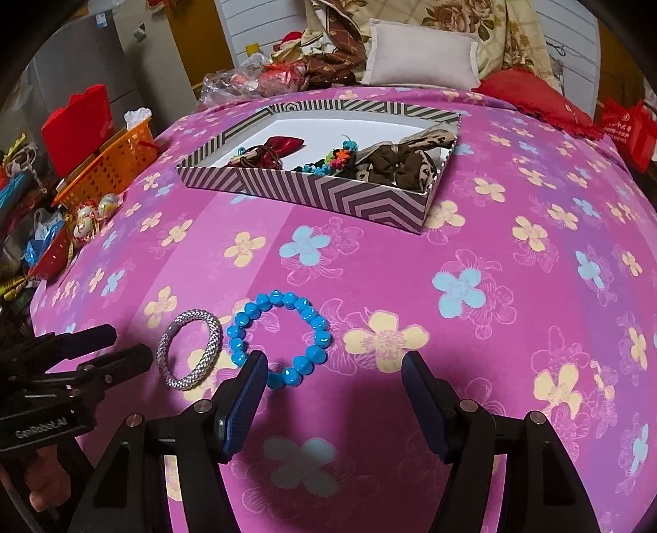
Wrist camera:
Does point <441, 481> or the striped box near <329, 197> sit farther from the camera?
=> the striped box near <329, 197>
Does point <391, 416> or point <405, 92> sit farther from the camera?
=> point <405, 92>
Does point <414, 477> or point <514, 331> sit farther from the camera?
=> point <514, 331>
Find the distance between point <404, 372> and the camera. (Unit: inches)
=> 4.4 inches
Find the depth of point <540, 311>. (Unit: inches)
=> 5.0 inches
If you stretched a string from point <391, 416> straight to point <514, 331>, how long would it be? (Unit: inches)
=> 3.6 inches
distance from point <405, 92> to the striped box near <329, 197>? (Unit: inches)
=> 17.3 inches
